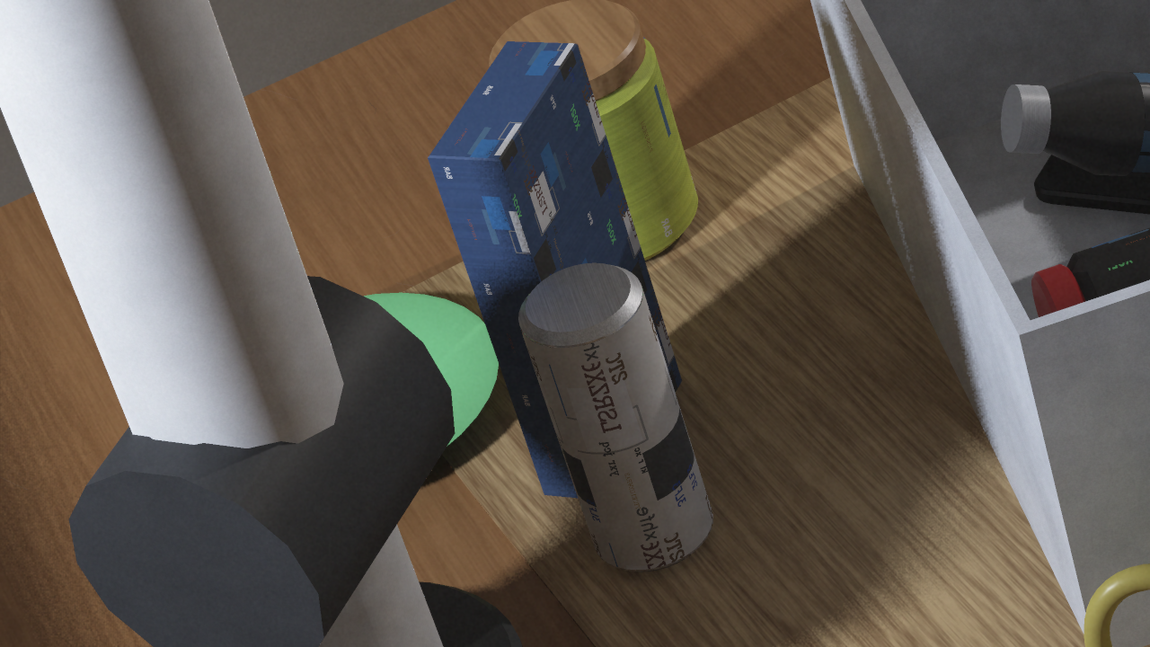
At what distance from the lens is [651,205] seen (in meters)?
1.796

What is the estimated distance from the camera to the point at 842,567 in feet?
5.282

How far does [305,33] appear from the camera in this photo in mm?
3793

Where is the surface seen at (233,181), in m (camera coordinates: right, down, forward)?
(-0.124, -0.052, 1.389)

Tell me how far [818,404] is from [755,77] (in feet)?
0.892

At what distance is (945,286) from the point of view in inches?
63.62

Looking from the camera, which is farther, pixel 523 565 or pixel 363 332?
pixel 523 565

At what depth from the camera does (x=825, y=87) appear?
6.207 feet

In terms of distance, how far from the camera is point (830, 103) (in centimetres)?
188.0

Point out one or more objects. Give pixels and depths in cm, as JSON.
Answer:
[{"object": "can", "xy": [616, 416], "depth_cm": 158.3}]

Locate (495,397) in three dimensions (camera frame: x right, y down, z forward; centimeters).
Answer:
(-3.7, 3.4, 176.3)

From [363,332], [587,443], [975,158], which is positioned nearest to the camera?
[363,332]

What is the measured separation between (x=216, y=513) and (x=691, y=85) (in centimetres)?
56.4

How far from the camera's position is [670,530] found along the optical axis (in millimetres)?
1623

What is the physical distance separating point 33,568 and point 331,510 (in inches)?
13.58

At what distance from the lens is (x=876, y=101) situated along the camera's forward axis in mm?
1643

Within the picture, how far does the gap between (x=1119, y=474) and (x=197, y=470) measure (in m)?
0.354

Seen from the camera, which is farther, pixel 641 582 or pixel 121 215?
pixel 641 582
